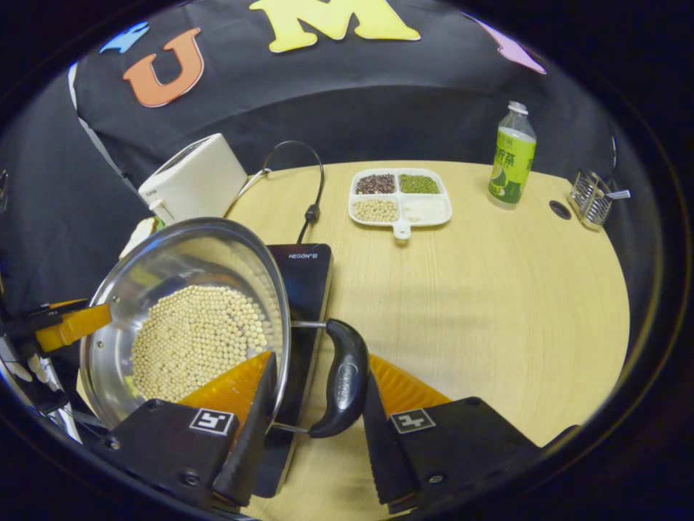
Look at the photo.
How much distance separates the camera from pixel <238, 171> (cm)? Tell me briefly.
Pixel <238, 171> sits 45.7 cm from the camera.
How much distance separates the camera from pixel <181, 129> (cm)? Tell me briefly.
Pixel <181, 129> sits 44.3 cm from the camera.
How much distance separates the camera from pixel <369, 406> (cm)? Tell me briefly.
Pixel <369, 406> sits 8.8 cm from the camera.
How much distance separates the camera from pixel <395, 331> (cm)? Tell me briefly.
Pixel <395, 331> sits 24.2 cm from the camera.
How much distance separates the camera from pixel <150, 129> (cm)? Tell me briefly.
Pixel <150, 129> sits 40.4 cm from the camera.
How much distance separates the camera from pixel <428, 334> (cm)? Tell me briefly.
Pixel <428, 334> sits 23.2 cm from the camera.
